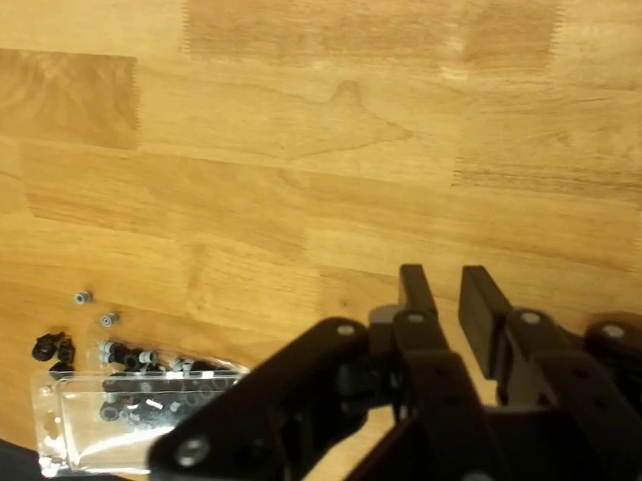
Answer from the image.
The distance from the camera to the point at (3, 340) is 57.3cm.
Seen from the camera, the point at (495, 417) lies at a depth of 9.4cm.
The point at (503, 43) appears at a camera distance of 32.2cm.
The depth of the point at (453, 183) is 36.0cm.
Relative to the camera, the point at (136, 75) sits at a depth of 42.1cm.
